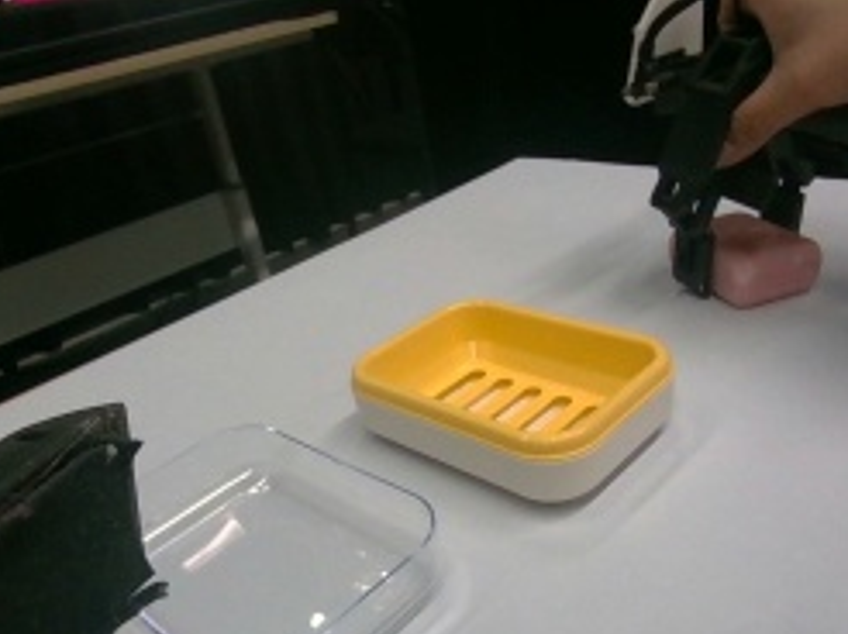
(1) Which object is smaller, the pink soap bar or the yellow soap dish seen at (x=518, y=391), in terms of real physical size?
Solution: The pink soap bar
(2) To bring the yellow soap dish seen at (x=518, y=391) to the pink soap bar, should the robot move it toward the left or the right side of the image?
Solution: Right
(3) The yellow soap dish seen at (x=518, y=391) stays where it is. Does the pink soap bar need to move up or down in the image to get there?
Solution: Down
